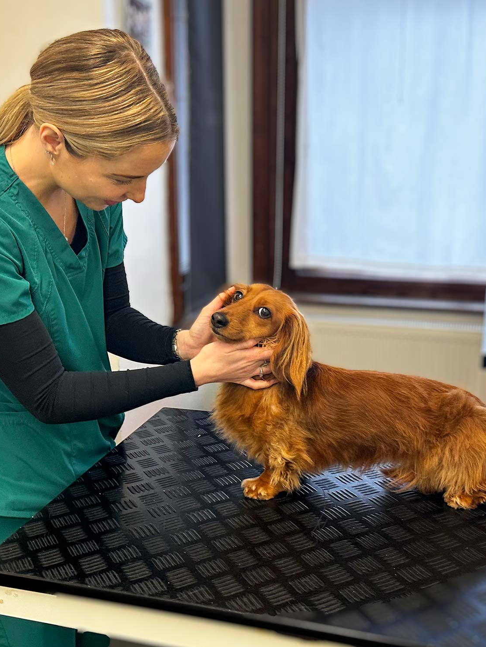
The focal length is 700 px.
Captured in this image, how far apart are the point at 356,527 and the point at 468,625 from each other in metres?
0.28

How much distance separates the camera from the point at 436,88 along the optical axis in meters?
3.24

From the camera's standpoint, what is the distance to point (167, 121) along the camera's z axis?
46.4 inches

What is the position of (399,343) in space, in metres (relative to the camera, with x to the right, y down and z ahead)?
(0.76, 0.10, 3.41)

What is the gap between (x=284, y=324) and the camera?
4.13 feet

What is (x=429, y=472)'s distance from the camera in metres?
1.28

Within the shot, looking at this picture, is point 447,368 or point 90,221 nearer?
point 90,221

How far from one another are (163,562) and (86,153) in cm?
67

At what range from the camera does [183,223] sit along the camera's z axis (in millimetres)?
3446

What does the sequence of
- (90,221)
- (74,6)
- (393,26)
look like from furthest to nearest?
(393,26) → (74,6) → (90,221)

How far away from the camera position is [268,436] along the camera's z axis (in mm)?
1283

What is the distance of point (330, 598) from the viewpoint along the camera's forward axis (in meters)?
1.01

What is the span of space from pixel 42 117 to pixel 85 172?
11 cm

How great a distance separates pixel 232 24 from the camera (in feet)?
11.4

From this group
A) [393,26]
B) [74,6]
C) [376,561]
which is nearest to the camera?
[376,561]

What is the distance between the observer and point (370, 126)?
3.37m

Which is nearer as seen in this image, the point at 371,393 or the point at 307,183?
the point at 371,393

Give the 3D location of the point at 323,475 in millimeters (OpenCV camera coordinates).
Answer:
(161, 304, 1400)

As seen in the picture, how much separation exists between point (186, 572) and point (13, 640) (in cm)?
40

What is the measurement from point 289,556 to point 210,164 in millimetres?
2655

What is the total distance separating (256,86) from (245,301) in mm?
2506

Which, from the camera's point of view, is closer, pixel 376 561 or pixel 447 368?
pixel 376 561

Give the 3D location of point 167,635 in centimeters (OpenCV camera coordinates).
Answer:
(-11, 46, 102)
